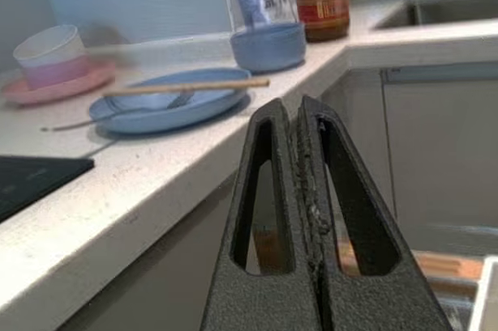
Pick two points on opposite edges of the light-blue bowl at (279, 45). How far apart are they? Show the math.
True span: about 10.5 cm
Edges: (234, 53), (305, 42)
Span in the image = sqrt((305 - 234)^2 + (53 - 42)^2) = 72 px
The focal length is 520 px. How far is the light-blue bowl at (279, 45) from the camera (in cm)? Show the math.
Depth = focal length * true span / span in the image = 520 * 10.5 / 72 = 75.8 cm
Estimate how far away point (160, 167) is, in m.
0.478
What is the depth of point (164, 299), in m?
0.476
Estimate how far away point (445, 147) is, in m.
0.840
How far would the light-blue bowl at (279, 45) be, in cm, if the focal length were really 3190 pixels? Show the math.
Depth = focal length * true span / span in the image = 3190 * 10.5 / 72 = 465.2 cm
